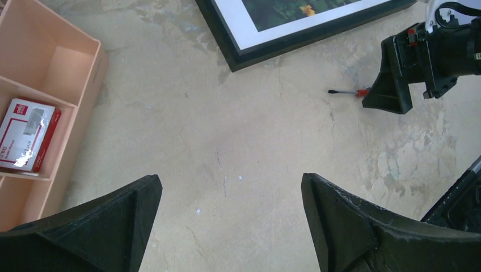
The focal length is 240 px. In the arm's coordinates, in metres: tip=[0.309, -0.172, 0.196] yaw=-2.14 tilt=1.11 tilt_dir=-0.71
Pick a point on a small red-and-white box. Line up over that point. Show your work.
Small red-and-white box: at (30, 120)
Where the gripper would land: (200, 192)
Error right in the picture ≈ -0.179 m
Error up in the picture ≈ 0.066 m
Picture right, in the arm's axes = (cos(yaw), sin(yaw)) = (cos(-2.14), sin(-2.14)) = (-0.539, -0.842)
Picture up, in the arm's axes = (-sin(yaw), cos(yaw)) = (0.842, -0.539)
Move = error right × picture right + error up × picture up = -0.179 × (-0.539, -0.842) + 0.066 × (0.842, -0.539) = (0.152, 0.115) m
New position = tip + move = (0.309, -0.172) + (0.152, 0.115) = (0.461, -0.057) m
Distance to move = √(0.152² + 0.115²) = 0.191 m
Lined up to begin with (within 0.02 m)? 0.191 ≥ 0.02, so no
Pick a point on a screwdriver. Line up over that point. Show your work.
Screwdriver: at (361, 93)
Where the gripper would land: (200, 192)
Error right in the picture ≈ 0.263 m
Error up in the picture ≈ 0.167 m
Picture right, in the arm's axes = (cos(yaw), sin(yaw)) = (cos(-2.14), sin(-2.14)) = (-0.539, -0.842)
Picture up, in the arm's axes = (-sin(yaw), cos(yaw)) = (0.842, -0.539)
Move = error right × picture right + error up × picture up = 0.263 × (-0.539, -0.842) + 0.167 × (0.842, -0.539) = (-0.001, -0.311) m
New position = tip + move = (0.309, -0.172) + (-0.001, -0.311) = (0.308, -0.483) m
Distance to move = √((-0.001)² + (-0.311)²) = 0.311 m
Lined up to begin with (within 0.02 m)? 0.311 ≥ 0.02, so no
